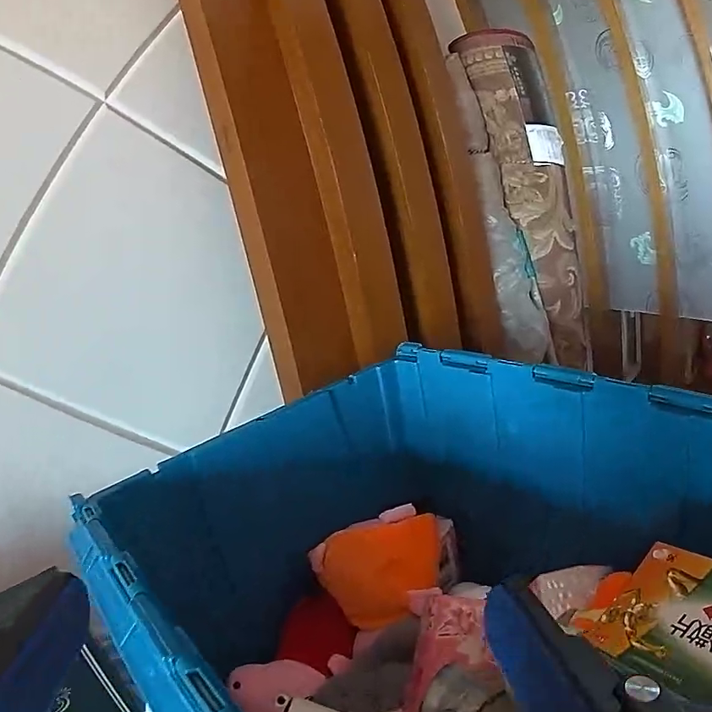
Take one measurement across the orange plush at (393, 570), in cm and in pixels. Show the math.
Actual size ≈ 8.6 cm
Endpoints: (368, 520), (409, 601)
Size in pixels = √((409 − 368)² + (601 − 520)²) = 91 px
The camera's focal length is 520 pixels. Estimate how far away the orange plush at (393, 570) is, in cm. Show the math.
Depth = focal length × actual size / size in pixels = 520 × 8.6 / 91 = 49.1 cm
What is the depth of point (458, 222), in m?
0.857
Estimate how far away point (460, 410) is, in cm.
51.8
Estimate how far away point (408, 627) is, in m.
0.439
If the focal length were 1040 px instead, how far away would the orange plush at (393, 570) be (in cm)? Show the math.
Depth = focal length × actual size / size in pixels = 1040 × 8.6 / 91 = 98.3 cm
